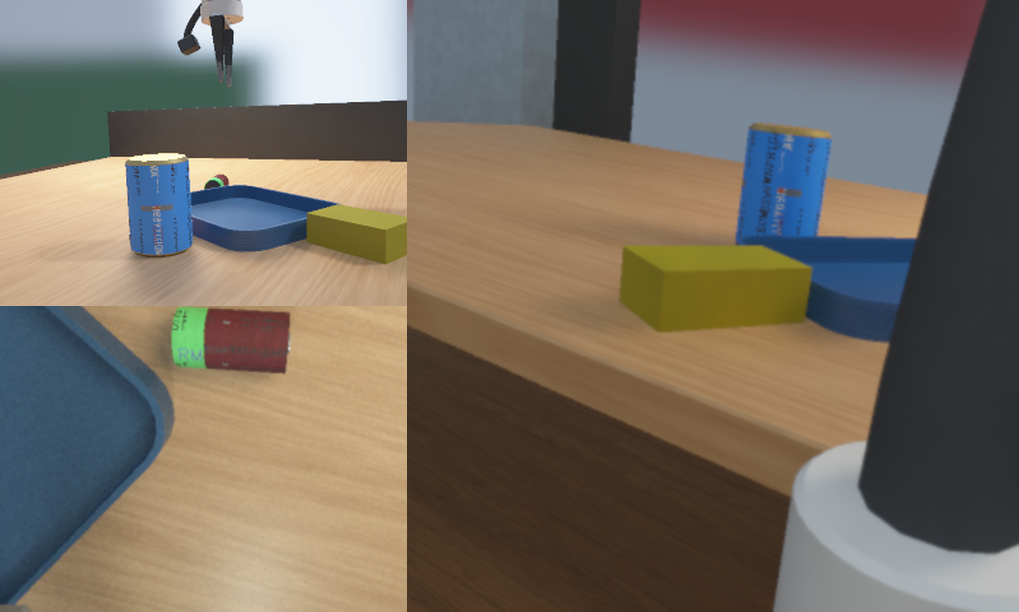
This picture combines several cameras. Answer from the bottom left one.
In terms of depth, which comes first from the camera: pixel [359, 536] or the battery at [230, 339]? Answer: the battery at [230, 339]
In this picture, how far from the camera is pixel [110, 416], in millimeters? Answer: 293 millimeters
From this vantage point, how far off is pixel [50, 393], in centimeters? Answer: 29.4 centimeters
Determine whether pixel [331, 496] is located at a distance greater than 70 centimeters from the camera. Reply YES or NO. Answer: NO
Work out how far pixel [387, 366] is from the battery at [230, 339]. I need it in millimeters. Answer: 96 millimeters
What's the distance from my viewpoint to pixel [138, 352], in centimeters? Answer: 27.5 centimeters
